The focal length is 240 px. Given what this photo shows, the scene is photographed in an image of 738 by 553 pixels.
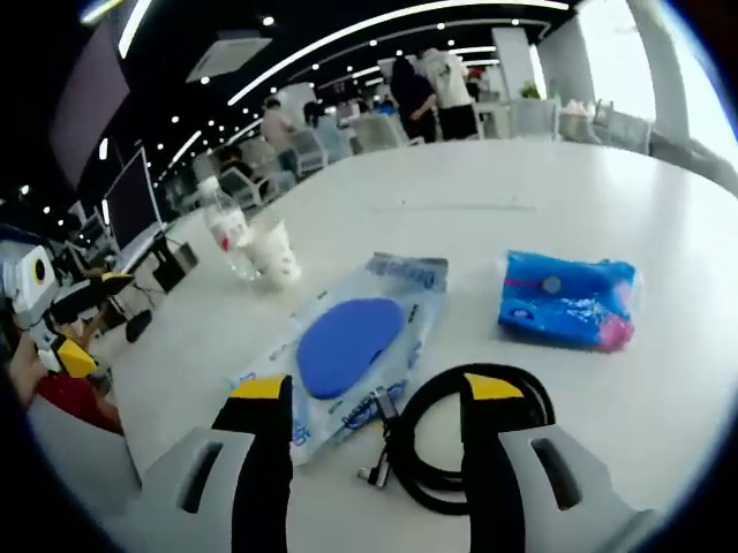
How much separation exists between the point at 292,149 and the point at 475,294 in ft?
10.023

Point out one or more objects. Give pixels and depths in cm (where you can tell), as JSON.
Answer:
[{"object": "cable", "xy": [403, 448]}, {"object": "wipes", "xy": [346, 346], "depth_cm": 19.6}]

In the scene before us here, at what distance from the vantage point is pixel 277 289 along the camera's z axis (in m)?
0.317

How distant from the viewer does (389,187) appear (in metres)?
0.520

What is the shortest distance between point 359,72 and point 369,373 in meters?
6.146

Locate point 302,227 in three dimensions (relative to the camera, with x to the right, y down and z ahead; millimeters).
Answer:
(-144, -90, 476)

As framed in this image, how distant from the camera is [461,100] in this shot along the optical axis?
1.845m

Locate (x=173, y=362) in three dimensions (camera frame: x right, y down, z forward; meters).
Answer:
(-0.293, 0.133, 0.249)

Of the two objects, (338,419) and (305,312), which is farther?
(305,312)

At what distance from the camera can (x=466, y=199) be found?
377 millimetres

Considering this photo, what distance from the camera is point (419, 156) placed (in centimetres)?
71.7

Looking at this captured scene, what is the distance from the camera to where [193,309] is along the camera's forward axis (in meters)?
0.351

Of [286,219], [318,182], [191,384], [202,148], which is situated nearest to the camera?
[191,384]

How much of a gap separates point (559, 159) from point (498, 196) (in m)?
0.336

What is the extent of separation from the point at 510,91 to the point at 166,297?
5663mm

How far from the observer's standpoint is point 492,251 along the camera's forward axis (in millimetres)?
257

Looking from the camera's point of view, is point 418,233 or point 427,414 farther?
point 418,233

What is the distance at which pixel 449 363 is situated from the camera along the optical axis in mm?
170
